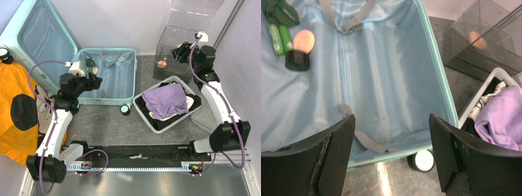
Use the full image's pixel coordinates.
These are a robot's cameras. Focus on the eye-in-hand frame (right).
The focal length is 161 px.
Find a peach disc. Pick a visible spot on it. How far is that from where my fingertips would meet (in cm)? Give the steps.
Where the fingertips would meet: at (392, 119), depth ≈ 14.9 cm
Peach disc: at (303, 41), depth ≈ 36.6 cm
Forward = object depth - fingertip depth = 36.6 - 14.9 = 21.7 cm
Right of the fingertips ≈ -20.7 cm
Down from the fingertips ≈ -15.4 cm
Distance = √(forward² + right² + down²) = √(21.7² + (-20.7)² + (-15.4)²) = 33.7 cm
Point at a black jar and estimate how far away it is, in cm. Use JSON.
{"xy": [296, 61], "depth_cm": 33.2}
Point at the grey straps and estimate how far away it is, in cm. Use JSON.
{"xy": [356, 19], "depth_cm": 43.4}
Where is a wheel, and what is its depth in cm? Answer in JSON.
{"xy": [423, 160], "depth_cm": 36.3}
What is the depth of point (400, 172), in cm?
38.4
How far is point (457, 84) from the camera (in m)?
0.56
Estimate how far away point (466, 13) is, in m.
0.52
